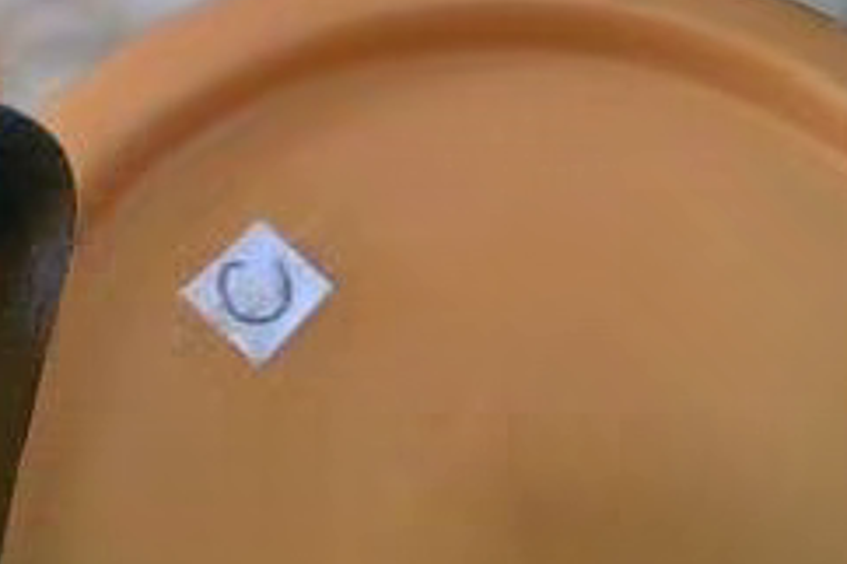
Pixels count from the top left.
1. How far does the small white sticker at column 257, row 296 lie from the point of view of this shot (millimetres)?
146 mm.
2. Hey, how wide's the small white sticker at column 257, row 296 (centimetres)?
1.2 cm.
